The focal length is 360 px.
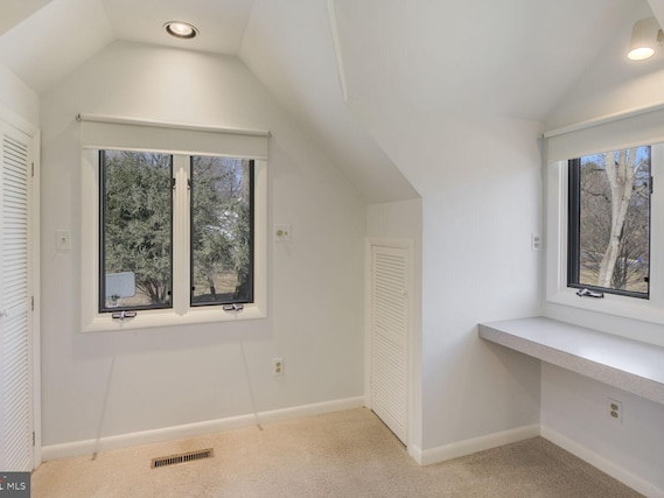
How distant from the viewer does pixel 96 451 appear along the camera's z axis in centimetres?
224

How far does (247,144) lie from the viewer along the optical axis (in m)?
2.51

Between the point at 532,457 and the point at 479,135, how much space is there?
6.64 ft

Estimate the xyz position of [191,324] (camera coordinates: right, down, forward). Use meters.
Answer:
(-0.96, 0.52, 2.44)

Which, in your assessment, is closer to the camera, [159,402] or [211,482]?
[211,482]

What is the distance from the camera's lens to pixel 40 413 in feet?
6.97

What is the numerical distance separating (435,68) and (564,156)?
1.07 meters

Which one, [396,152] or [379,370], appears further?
[379,370]

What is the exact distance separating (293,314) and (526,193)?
1.82m

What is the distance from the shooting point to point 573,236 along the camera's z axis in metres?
2.44

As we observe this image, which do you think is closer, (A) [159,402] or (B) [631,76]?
(B) [631,76]

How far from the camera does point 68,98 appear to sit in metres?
2.15

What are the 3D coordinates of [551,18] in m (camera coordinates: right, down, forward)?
(1.12, -1.19, 1.88)

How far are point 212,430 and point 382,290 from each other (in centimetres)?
153

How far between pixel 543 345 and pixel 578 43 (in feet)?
5.49

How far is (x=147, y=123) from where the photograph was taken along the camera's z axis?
226cm

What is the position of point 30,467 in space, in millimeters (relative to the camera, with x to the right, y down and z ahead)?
(-1720, 1246, 2018)

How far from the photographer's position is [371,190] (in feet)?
8.50

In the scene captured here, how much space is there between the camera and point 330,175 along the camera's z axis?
274 centimetres

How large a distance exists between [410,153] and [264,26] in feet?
3.55

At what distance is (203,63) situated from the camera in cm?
242
